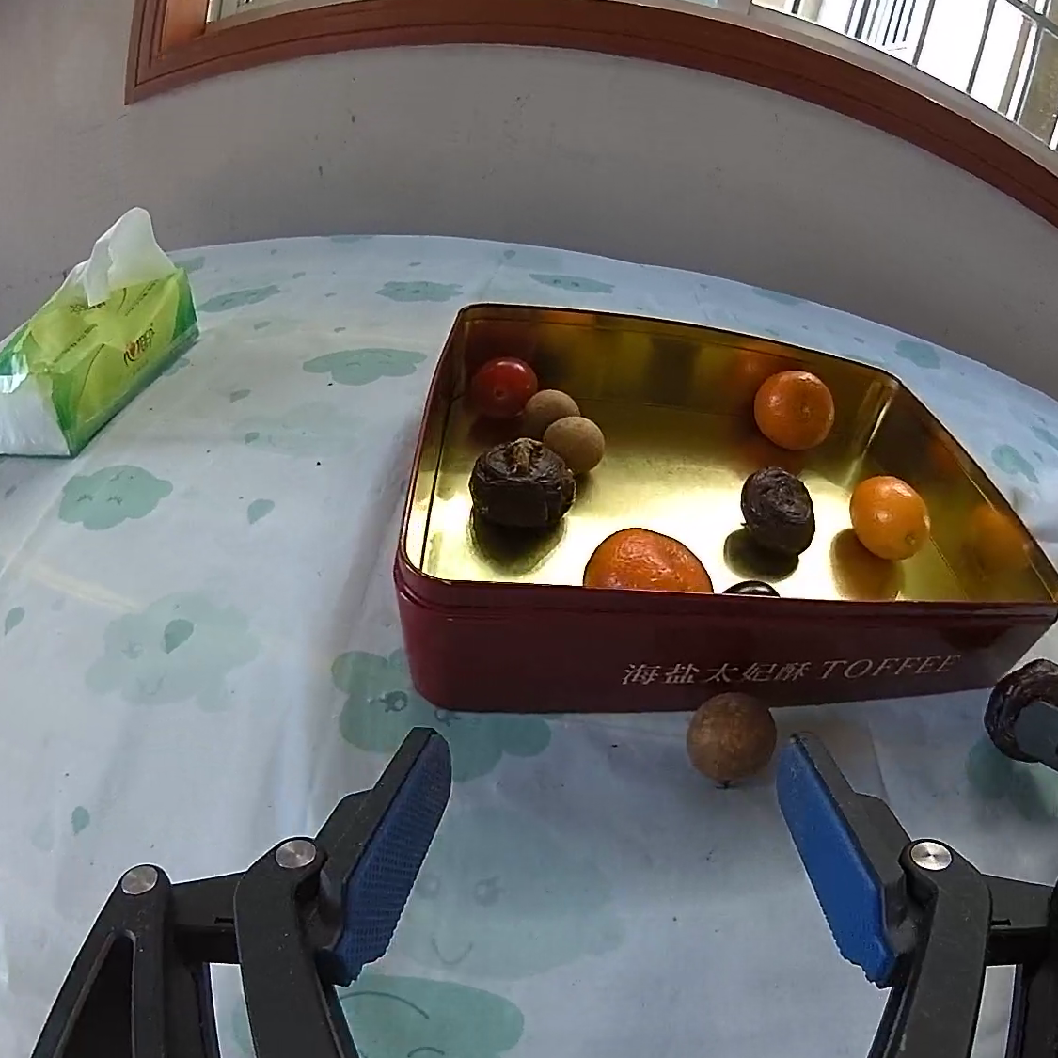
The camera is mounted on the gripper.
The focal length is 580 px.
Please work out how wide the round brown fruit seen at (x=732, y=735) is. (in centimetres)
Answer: around 2.5 centimetres
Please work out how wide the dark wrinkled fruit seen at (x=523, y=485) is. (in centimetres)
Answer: around 3.8 centimetres
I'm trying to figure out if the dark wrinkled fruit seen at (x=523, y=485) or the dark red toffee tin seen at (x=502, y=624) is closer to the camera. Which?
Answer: the dark red toffee tin
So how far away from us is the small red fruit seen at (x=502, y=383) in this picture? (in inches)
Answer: around 9.5 inches
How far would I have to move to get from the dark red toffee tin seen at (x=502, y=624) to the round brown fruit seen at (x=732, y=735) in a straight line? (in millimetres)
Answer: around 67 millimetres
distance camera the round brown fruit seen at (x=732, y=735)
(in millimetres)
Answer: around 149 millimetres
